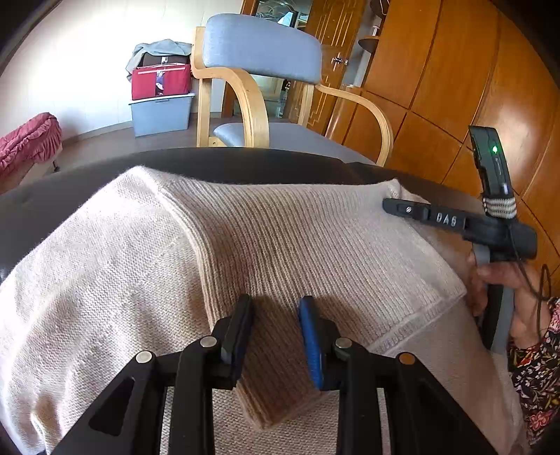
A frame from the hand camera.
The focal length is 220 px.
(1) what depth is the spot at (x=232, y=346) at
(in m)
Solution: 0.074 m
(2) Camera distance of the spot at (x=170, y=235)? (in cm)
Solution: 13.6 cm
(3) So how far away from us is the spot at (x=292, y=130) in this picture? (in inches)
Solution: 25.9 in
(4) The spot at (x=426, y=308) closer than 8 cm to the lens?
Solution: Nope
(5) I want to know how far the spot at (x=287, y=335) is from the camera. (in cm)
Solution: 10.5 cm
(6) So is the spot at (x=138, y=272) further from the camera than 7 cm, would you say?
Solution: Yep
